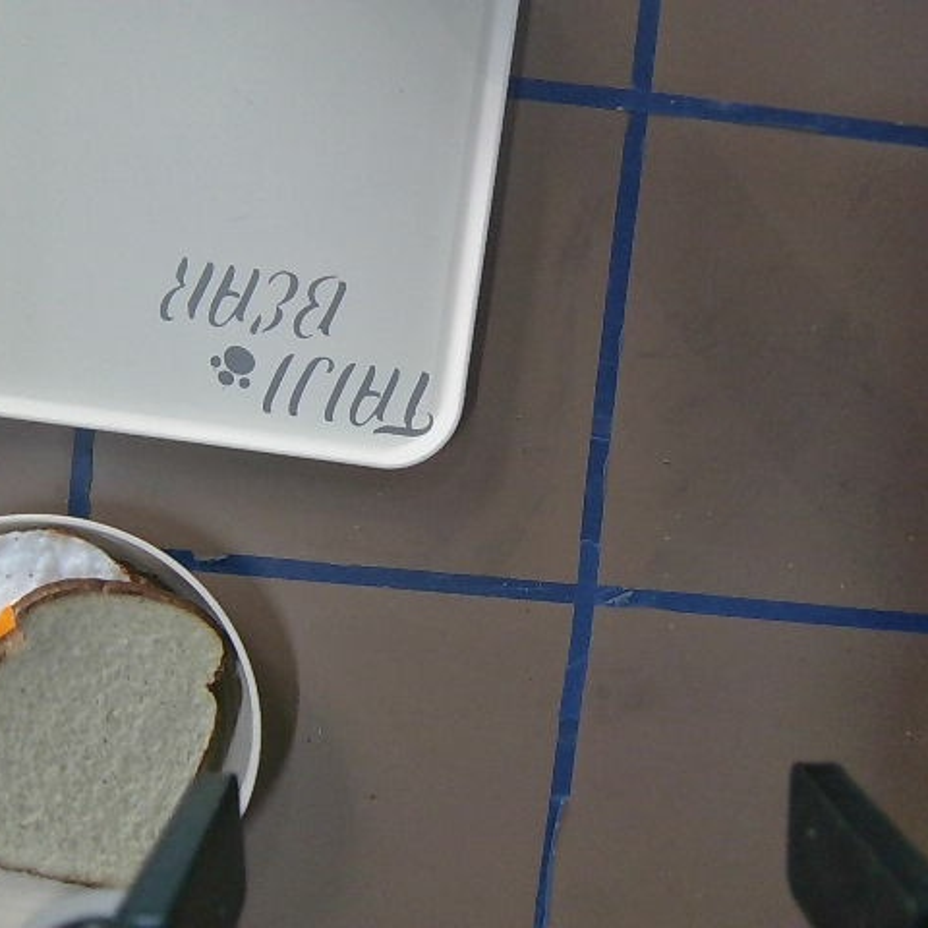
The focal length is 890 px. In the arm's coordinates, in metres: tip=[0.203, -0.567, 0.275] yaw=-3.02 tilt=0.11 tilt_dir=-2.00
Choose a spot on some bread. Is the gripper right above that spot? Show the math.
Bread: at (84, 733)
Spot straight below the gripper: (439, 582)
Offset right in the image ≈ -0.164 m
Offset up in the image ≈ -0.062 m
Image right, in the arm's axes = (cos(yaw), sin(yaw)) = (cos(-3.02), sin(-3.02)) = (-0.993, -0.121)
Image up, in the arm's axes = (-sin(yaw), cos(yaw)) = (0.121, -0.993)
Move = offset right * image right + offset up * image up = -0.164 * (-0.993, -0.121) + (-0.062) * (0.121, -0.993) = (0.155, 0.081) m
Target = tip + move = (0.203, -0.567) + (0.155, 0.081) = (0.358, -0.486) m
Length of the move = sqrt(0.155^2 + 0.081^2) = 0.175 m
Lined up (within 0.02 m)? 0.175 >= 0.02, so no
